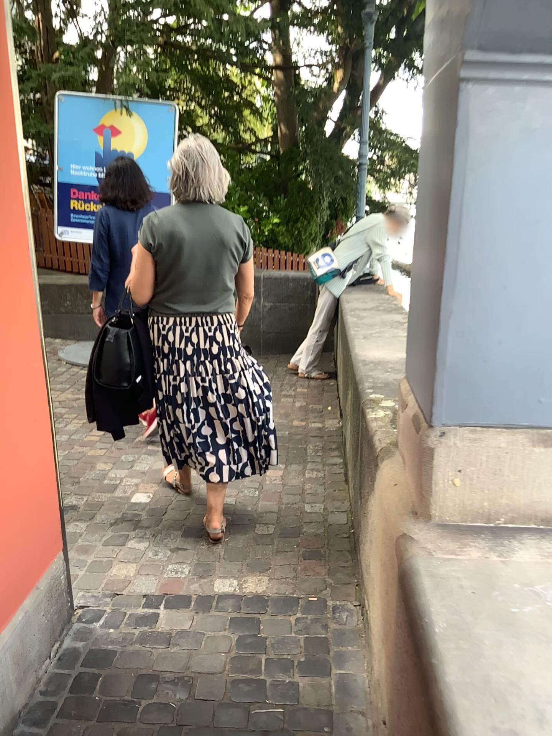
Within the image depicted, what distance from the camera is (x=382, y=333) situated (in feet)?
11.3

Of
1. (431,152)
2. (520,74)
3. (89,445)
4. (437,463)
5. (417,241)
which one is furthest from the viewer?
(89,445)

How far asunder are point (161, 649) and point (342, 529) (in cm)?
102

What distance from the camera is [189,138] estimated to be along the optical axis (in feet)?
7.91

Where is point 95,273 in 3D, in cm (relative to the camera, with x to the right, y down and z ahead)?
(-107, -52, 365)

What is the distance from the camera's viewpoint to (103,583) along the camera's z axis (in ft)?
7.56

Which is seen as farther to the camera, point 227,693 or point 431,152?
point 227,693

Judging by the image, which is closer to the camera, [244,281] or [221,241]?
[221,241]

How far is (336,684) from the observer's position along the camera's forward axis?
183 cm

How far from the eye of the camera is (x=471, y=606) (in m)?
1.10

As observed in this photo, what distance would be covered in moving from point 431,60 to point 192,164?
3.82 feet

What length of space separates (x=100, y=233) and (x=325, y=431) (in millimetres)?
1842

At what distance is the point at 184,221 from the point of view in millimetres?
2365

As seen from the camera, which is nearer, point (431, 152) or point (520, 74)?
point (520, 74)

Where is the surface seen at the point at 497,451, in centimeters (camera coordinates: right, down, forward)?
(48, 20, 132)

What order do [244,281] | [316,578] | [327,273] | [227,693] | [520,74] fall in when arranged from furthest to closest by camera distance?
1. [327,273]
2. [244,281]
3. [316,578]
4. [227,693]
5. [520,74]

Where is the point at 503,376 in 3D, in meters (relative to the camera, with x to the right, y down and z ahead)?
(0.49, 0.04, 1.31)

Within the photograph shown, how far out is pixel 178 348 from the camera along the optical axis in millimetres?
2463

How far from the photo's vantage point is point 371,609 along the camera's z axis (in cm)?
170

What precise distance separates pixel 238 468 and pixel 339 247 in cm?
276

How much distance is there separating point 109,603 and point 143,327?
40.9 inches

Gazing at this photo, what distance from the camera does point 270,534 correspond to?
2.69 m

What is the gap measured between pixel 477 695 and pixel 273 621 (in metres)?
1.30
